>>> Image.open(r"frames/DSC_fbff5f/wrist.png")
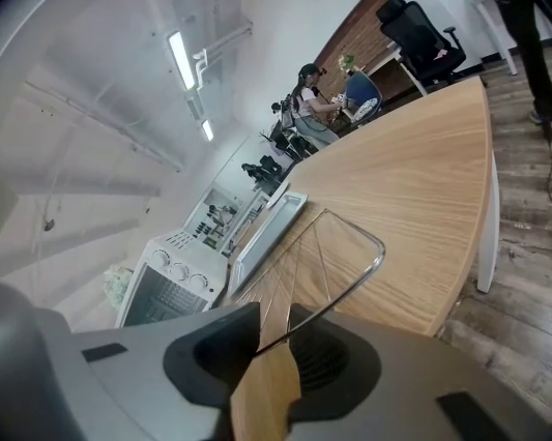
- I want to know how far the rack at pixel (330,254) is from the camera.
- 17.8 cm
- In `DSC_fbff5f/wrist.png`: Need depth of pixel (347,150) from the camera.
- 32.5 cm
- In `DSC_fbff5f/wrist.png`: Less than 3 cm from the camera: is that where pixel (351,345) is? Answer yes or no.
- no
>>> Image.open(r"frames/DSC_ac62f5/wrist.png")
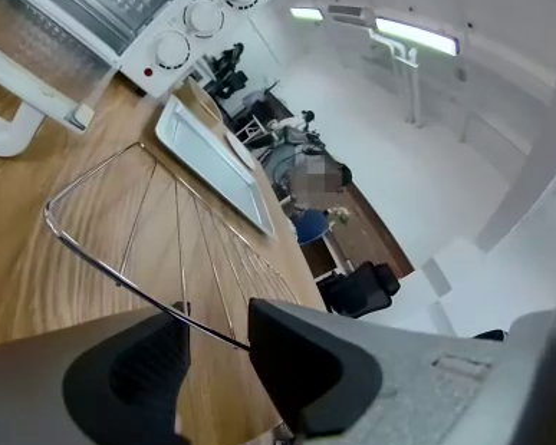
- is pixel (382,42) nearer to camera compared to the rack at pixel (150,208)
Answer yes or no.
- no
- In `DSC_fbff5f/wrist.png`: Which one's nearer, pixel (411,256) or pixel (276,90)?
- pixel (411,256)
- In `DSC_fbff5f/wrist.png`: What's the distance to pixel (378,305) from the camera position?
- 9.3 cm
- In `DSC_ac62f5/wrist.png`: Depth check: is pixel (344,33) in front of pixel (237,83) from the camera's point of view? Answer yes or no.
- yes
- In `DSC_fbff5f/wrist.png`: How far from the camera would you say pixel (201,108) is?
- 272.8 cm
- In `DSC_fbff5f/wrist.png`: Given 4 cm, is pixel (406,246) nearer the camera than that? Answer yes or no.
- no
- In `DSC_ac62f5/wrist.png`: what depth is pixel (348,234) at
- 299.9 cm
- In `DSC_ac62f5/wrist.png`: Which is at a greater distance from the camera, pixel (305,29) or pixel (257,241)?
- pixel (305,29)
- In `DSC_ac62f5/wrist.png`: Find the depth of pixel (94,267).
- 10.3 cm
